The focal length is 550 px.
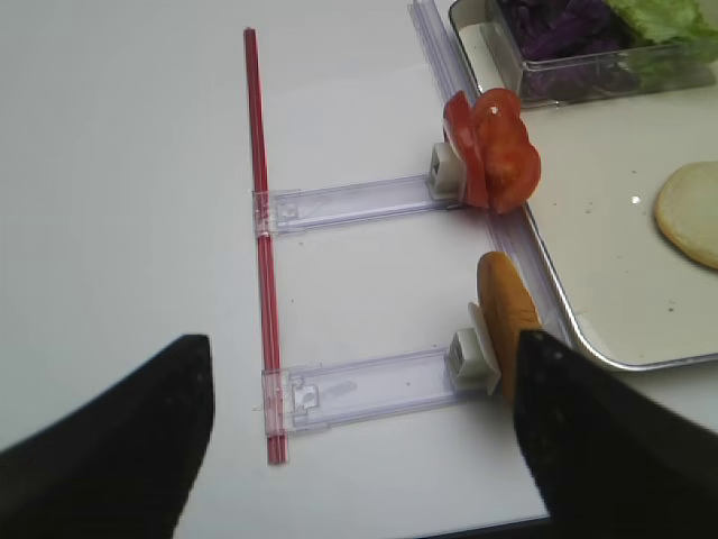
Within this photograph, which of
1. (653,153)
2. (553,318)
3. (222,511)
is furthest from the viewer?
(653,153)

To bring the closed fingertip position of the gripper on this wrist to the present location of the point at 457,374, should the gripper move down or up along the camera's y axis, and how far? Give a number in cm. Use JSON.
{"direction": "down", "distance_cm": 4.9}

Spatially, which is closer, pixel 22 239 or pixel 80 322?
pixel 80 322

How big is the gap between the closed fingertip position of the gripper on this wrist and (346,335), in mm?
237

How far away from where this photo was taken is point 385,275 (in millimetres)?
378

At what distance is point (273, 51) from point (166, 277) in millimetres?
245

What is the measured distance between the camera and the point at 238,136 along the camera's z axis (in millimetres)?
453

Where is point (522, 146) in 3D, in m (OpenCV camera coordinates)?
(0.108, -0.065, 0.367)

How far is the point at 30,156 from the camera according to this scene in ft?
1.47

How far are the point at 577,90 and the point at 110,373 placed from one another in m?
0.40

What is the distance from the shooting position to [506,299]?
0.26 m

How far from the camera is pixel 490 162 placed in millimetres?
382

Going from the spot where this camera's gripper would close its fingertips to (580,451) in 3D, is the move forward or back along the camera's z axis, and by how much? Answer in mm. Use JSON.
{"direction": "back", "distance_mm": 31}

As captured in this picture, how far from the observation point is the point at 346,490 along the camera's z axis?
30.6cm

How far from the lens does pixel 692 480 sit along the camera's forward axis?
6.3 cm

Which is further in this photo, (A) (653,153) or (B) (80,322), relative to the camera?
(A) (653,153)

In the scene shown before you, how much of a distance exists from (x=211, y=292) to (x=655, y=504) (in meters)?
0.34

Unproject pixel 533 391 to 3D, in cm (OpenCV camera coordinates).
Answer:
(3.4, 2.9, 10.8)

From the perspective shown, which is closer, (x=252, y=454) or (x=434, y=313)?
(x=252, y=454)

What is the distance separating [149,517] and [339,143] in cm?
37.9

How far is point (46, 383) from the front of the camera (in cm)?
34.5

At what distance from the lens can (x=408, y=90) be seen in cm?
47.6

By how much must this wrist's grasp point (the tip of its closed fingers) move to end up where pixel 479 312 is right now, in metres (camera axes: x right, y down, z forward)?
(0.064, 0.010, 0.181)

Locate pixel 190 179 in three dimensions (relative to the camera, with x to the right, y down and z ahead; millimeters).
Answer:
(-133, -50, 430)

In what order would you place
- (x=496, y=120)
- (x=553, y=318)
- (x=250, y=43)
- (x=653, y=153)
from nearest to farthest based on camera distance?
(x=553, y=318) < (x=496, y=120) < (x=653, y=153) < (x=250, y=43)

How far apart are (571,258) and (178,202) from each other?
0.947ft

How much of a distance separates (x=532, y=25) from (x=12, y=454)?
1.627 feet
